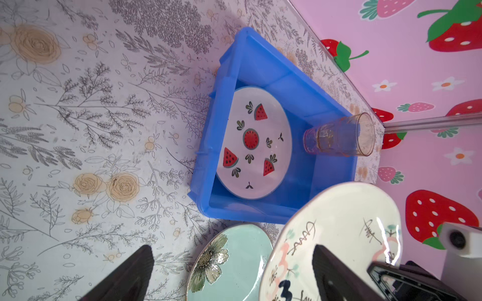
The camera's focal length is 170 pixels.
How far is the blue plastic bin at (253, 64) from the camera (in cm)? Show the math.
Real size ≈ 24.2 cm
Edge pixels: (262, 221), (298, 69)
Size in pixels = √((298 − 262)² + (221 − 69)²) = 156 px
Depth = focal length × real size / size in pixels = 170 × 24.2 / 156 = 26.4 cm
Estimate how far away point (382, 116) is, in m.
0.736
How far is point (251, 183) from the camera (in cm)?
34.4
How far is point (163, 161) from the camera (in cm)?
27.0
